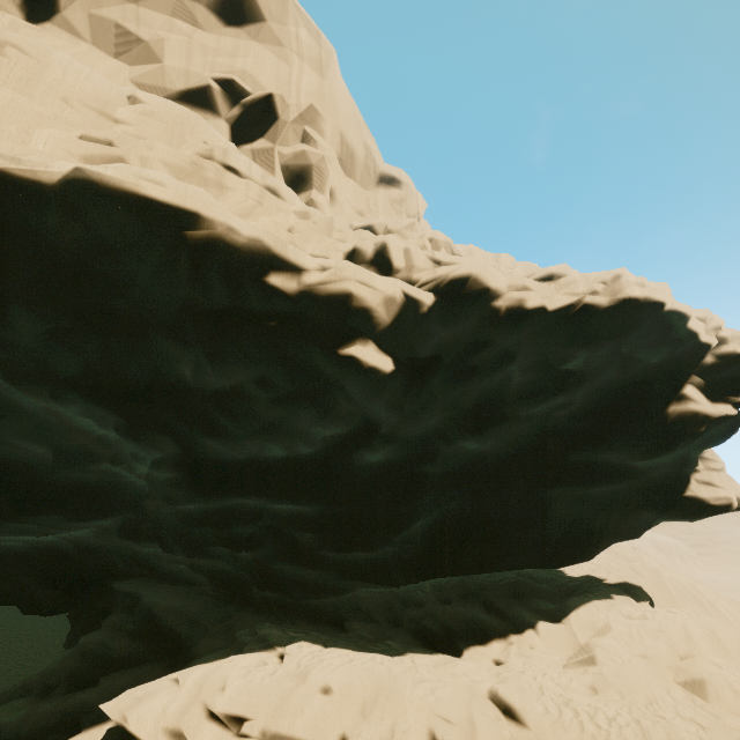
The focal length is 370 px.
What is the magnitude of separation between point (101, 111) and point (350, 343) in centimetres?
980

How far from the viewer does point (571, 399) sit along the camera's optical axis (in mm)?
10312

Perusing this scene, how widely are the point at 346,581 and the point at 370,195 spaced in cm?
2474

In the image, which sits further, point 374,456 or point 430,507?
point 430,507

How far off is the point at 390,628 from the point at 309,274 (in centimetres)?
1089

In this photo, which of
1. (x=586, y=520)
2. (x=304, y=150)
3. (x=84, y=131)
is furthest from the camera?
(x=304, y=150)

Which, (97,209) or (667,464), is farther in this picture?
(667,464)

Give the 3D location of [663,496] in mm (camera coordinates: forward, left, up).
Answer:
(12094, -9581, -4138)

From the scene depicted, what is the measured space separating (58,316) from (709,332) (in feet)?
49.8

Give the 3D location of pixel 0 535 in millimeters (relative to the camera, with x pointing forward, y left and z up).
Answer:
(10383, 10367, -4656)

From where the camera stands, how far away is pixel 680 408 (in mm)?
10234

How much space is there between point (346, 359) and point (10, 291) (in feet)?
18.3

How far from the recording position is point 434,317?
8039 millimetres

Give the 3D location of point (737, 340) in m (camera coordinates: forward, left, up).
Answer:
(10.78, -10.70, 0.86)

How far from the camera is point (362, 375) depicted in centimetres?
745

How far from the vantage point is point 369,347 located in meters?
7.28

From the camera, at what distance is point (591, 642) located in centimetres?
909

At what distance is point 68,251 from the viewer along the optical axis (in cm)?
587

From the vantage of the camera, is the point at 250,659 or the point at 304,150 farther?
the point at 304,150

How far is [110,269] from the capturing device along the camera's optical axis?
6160 mm

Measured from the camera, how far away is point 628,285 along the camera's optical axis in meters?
8.44

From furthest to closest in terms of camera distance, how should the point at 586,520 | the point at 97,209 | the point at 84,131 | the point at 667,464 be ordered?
1. the point at 586,520
2. the point at 667,464
3. the point at 84,131
4. the point at 97,209

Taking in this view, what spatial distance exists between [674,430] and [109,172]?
14129mm
